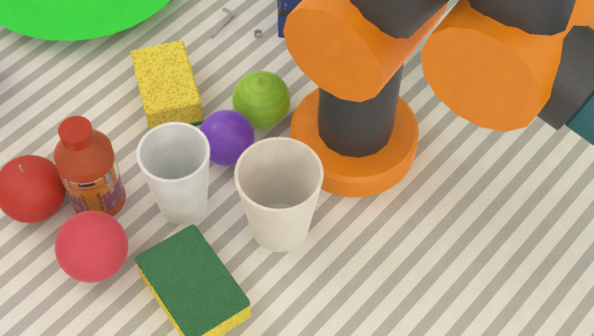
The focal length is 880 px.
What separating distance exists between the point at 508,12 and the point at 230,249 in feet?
1.231

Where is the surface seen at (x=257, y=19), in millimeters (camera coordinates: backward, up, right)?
(-1018, 172, -46)

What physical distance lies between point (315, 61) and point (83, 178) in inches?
9.43

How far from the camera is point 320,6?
0.701 meters

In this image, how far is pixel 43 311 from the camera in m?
0.815

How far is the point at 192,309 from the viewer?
2.565 feet

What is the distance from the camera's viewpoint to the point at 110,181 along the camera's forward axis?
2.720ft

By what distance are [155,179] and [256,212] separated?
0.313ft

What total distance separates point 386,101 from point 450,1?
28.3cm

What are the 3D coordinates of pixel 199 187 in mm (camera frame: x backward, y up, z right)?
(-816, -18, -90)

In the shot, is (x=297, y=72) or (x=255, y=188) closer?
(x=255, y=188)

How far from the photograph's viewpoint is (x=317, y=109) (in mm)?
903

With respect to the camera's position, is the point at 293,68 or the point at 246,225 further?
the point at 293,68

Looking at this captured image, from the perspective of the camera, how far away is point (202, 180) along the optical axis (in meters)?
0.811

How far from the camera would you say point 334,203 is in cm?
88.2

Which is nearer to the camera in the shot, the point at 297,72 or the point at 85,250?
the point at 85,250

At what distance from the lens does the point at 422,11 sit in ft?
2.196

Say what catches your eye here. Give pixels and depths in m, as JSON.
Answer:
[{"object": "hex key", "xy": [225, 22], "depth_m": 1.010}, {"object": "cup", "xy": [279, 186], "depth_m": 0.857}]
